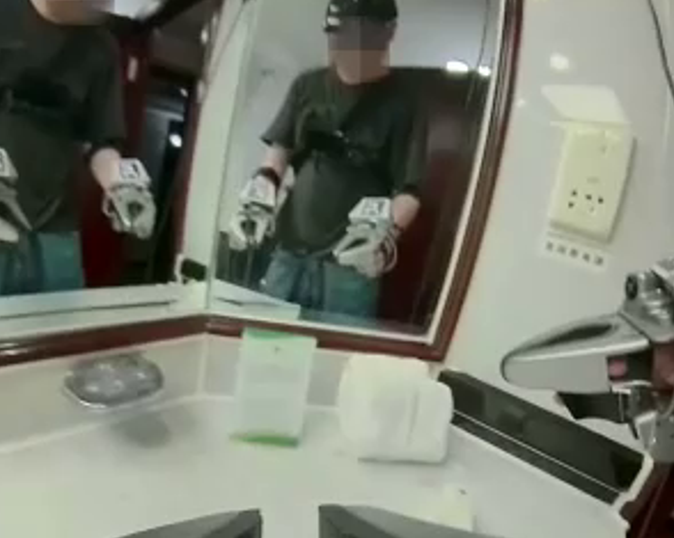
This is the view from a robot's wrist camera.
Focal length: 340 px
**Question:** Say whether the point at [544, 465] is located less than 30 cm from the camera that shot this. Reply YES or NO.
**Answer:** NO

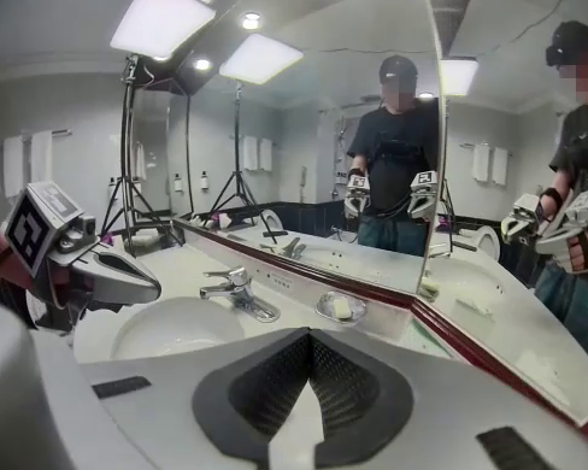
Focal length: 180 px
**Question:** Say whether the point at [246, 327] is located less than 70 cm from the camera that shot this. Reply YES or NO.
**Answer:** YES

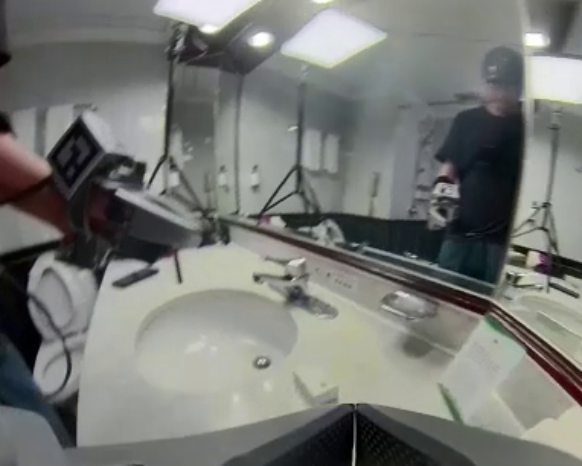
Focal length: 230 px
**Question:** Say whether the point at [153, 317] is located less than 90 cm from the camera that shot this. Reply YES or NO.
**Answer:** YES

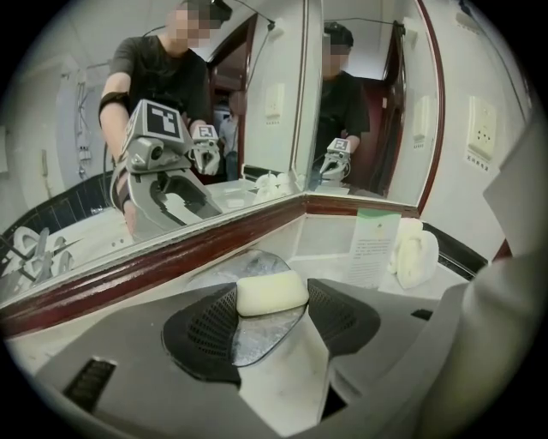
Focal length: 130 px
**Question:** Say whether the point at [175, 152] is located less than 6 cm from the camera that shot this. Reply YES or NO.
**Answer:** NO

